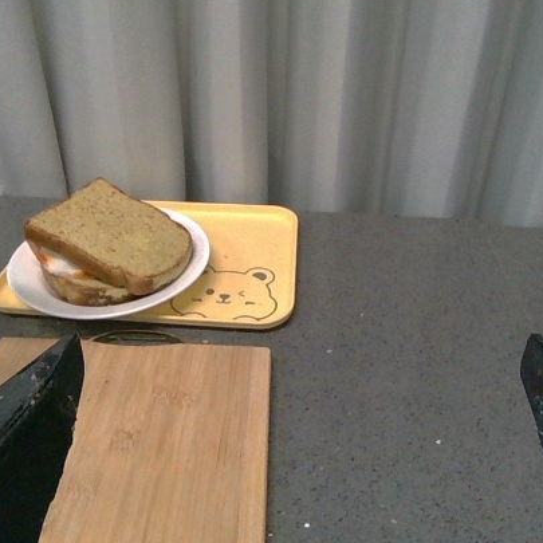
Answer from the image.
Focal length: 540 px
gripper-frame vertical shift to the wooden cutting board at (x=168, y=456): down by 254 mm
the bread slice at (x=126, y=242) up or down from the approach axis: down
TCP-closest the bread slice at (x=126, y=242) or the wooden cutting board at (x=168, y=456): wooden cutting board
